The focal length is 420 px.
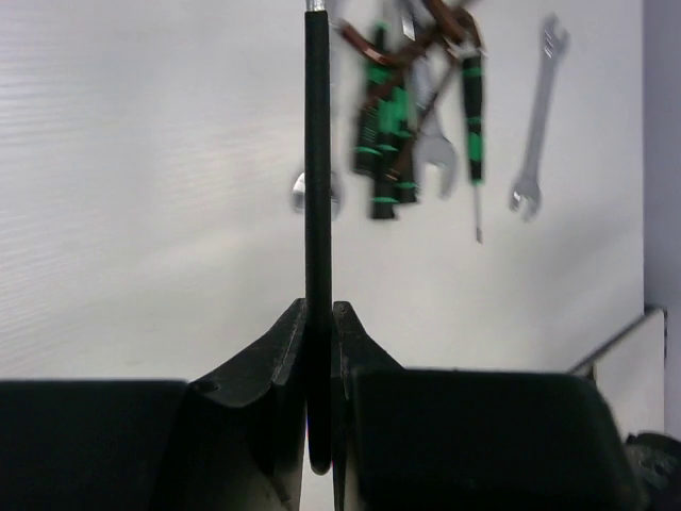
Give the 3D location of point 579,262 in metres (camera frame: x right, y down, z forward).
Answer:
(0.259, 0.000, 0.439)

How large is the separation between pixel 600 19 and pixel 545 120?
13.4cm

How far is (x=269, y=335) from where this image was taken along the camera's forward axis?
0.352 feet

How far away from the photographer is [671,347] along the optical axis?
580 millimetres

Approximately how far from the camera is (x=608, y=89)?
0.43 m

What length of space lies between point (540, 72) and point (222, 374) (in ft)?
1.31

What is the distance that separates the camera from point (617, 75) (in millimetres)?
438

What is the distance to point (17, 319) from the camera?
7.41 inches

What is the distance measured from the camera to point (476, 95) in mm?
313

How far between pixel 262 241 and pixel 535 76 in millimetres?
293

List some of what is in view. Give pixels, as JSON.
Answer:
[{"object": "adjustable wrench", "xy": [299, 194]}]

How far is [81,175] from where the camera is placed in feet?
0.64

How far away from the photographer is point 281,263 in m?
0.26

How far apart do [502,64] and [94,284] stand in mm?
339

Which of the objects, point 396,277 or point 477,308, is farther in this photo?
point 477,308

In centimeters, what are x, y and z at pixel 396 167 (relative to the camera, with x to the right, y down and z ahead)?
(4.0, -6.3, 27.5)

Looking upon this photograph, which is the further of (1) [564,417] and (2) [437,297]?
(2) [437,297]

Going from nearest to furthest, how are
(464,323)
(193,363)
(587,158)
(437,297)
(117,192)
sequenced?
(117,192) < (193,363) < (437,297) < (464,323) < (587,158)
